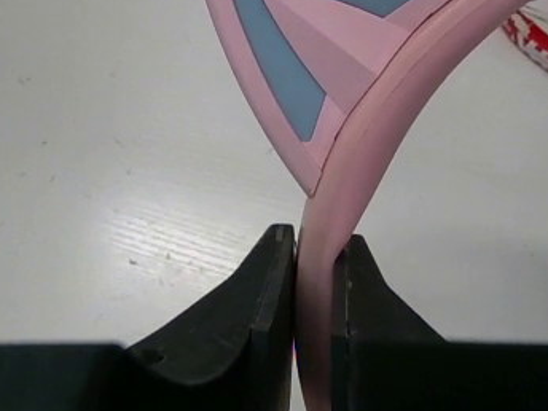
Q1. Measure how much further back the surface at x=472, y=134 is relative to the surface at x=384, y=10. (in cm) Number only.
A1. 36.5

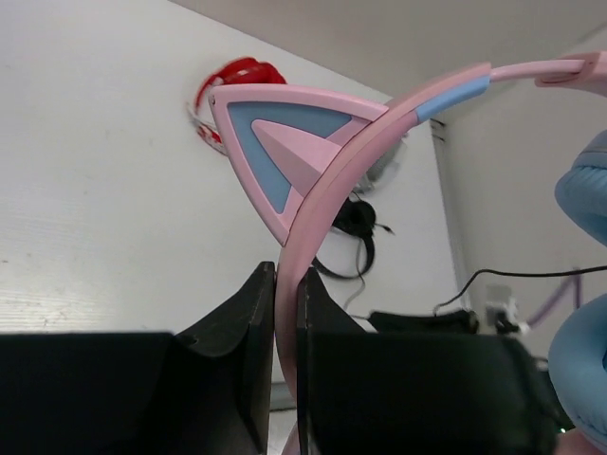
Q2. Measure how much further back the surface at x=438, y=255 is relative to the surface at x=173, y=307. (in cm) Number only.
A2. 34.8

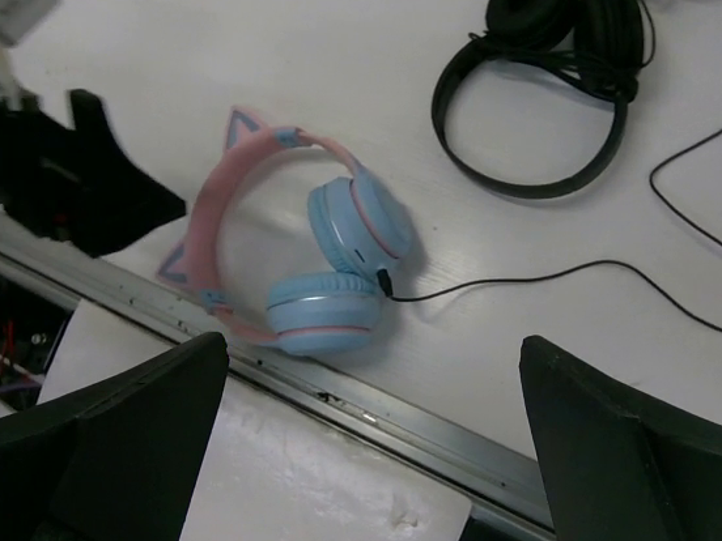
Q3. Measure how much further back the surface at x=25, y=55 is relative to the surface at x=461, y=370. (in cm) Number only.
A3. 20.8

